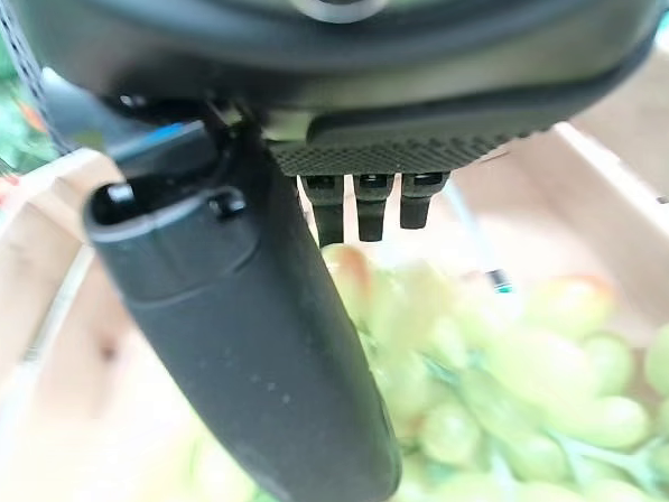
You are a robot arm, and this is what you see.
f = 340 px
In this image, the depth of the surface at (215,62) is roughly 5 centimeters.
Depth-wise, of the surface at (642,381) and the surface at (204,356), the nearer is the surface at (204,356).
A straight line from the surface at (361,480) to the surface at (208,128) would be 10 centimeters long.
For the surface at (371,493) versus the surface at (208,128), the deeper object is the surface at (371,493).
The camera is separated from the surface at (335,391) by 8 centimeters.
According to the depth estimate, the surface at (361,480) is 10 centimeters from the camera.
